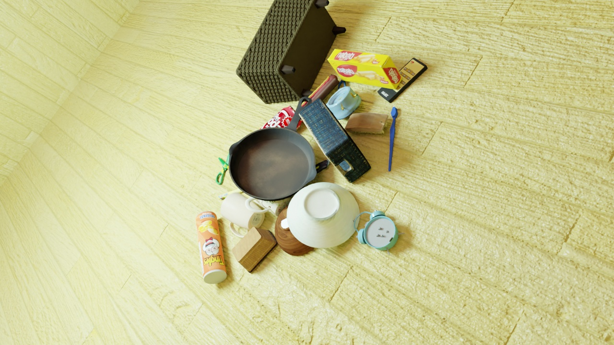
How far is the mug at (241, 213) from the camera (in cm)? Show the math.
Edges: (232, 192), (256, 227)
True size across the view ~ 11.7 cm
Size in the image = sqrt((256 - 232)**2 + (227 - 192)**2) = 42 px
Focal length ~ 440 px
Distance = focal length * true size / size in the image = 440 * 11.7 / 42 = 122.6 cm
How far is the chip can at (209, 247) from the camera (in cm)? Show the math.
Edges: (204, 211), (216, 284)
True size across the view ~ 20.7 cm
Size in the image = sqrt((216 - 204)**2 + (284 - 211)**2) = 74 px
Distance = focal length * true size / size in the image = 440 * 20.7 / 74 = 123.1 cm
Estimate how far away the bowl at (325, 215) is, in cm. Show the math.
Edges: (286, 213), (360, 213)
True size across the view ~ 17.4 cm
Size in the image = 360 - 286 = 74 px
Distance = focal length * true size / size in the image = 440 * 17.4 / 74 = 103.5 cm
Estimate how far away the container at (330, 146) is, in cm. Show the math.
Edges: (306, 105), (360, 177)
True size across the view ~ 22.7 cm
Size in the image = sqrt((360 - 306)**2 + (177 - 105)**2) = 90 px
Distance = focal length * true size / size in the image = 440 * 22.7 / 90 = 111.0 cm
